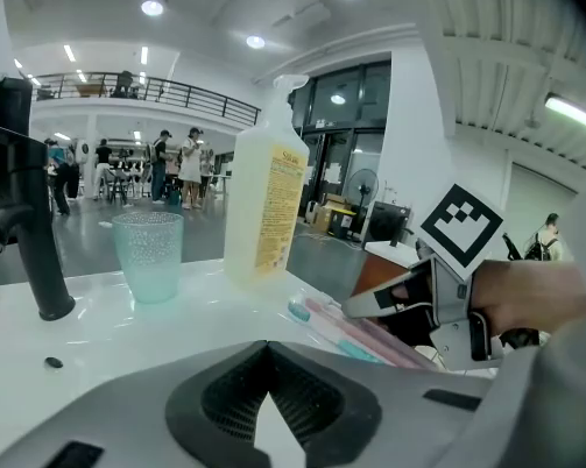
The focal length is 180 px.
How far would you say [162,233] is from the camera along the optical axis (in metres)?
0.143

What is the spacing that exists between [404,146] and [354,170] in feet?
4.278

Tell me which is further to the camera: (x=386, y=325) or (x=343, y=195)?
(x=343, y=195)

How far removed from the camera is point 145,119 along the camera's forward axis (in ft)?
11.369

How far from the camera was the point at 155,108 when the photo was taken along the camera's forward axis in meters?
3.528

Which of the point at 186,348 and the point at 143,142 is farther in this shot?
the point at 143,142

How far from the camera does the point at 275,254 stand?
0.260 m

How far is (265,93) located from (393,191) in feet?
18.714

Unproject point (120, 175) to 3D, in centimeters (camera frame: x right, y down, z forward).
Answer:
(-414.8, -162.7, 306.6)

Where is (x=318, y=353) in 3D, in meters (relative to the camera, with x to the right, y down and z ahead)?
(0.016, 0.064, 0.083)

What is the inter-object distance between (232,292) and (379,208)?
324.1 centimetres

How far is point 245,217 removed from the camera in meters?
0.227

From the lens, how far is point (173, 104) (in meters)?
3.845

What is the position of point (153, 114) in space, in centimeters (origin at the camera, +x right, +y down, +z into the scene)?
(-371.7, -353.4, 356.6)

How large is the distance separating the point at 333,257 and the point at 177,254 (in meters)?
2.357

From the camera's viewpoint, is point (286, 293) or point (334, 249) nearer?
point (286, 293)

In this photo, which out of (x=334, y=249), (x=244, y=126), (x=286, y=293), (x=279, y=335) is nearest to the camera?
(x=279, y=335)

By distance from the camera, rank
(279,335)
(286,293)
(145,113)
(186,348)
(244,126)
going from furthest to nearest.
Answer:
(244,126) > (145,113) > (286,293) > (279,335) > (186,348)

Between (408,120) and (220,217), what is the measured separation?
13.512 feet

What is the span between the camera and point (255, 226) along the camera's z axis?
22.0cm

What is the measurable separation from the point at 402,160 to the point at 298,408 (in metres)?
4.062

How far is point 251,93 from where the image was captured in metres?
5.357

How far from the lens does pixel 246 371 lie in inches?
2.74
